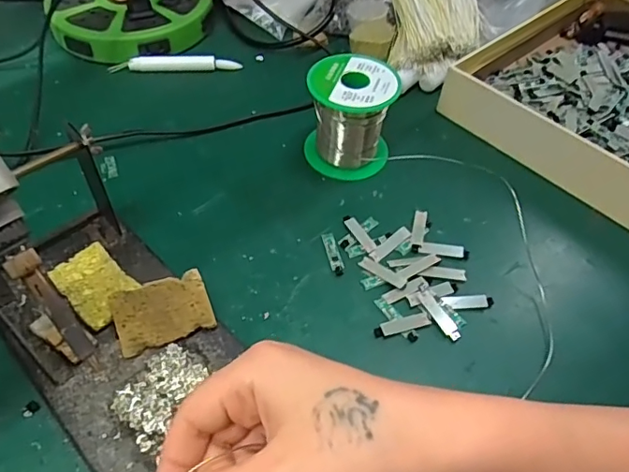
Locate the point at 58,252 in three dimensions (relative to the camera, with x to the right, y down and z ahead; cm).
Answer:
(-16.9, 1.1, 34.2)

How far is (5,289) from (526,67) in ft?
1.506

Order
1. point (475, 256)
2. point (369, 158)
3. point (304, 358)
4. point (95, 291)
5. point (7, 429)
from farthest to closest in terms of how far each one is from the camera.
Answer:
1. point (369, 158)
2. point (475, 256)
3. point (95, 291)
4. point (7, 429)
5. point (304, 358)

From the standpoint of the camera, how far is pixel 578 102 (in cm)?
42.9

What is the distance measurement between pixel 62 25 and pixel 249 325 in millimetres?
338

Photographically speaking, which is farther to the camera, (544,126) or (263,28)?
(263,28)

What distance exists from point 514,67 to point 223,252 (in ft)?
1.080

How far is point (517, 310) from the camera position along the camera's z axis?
0.345m

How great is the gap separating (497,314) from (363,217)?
0.114m

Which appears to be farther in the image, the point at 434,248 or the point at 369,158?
the point at 369,158

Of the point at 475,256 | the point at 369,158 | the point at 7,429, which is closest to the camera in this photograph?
the point at 7,429

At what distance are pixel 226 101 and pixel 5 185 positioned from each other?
0.950ft

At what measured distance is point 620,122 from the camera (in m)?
0.412

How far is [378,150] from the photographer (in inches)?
16.92

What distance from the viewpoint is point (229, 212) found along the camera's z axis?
1.269 ft

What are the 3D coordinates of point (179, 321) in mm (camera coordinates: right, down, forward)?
(-80, 50, 307)

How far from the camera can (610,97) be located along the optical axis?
42.7cm

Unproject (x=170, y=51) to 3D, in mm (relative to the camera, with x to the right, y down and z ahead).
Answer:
(-135, -173, 487)

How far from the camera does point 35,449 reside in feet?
0.906

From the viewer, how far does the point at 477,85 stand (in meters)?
0.422

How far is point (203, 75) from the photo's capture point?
1.576ft

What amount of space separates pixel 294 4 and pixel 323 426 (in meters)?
0.454

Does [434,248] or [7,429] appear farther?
[434,248]
